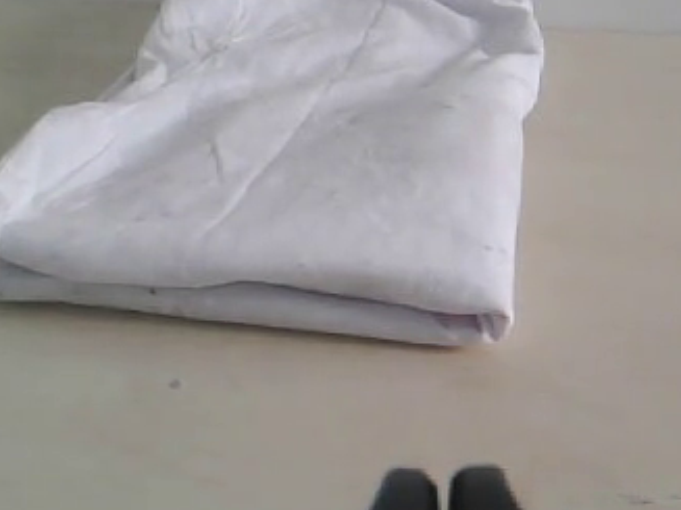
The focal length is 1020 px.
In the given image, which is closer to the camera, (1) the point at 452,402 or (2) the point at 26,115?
(1) the point at 452,402

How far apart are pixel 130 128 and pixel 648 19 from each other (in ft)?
1.107

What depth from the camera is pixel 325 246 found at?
0.402 meters

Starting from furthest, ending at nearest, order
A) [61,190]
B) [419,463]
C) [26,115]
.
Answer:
[26,115] > [61,190] > [419,463]

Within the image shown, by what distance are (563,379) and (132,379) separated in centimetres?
16.5

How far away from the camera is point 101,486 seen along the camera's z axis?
14.18 inches

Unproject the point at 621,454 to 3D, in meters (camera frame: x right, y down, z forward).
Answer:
(0.099, 0.071, 0.354)

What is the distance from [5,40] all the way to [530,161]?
348 mm

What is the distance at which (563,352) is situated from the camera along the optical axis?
1.310 feet

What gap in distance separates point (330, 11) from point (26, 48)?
0.635 ft

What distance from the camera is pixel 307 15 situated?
1.958 feet

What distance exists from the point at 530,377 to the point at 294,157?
0.153m

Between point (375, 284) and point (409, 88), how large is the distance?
15.8 cm

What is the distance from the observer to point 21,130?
1.867 feet

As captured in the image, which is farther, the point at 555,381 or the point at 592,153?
the point at 592,153

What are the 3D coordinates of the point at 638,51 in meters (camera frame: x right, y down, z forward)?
(0.186, -0.128, 0.627)

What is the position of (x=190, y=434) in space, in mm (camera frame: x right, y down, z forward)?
(-53, 64, 377)

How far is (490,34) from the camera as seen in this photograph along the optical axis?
57.5cm

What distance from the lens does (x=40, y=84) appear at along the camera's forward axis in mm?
615

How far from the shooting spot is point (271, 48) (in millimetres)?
563

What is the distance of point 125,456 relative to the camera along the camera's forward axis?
370mm

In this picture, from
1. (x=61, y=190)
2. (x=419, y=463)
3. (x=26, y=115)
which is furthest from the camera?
(x=26, y=115)

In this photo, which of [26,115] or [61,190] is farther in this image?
[26,115]
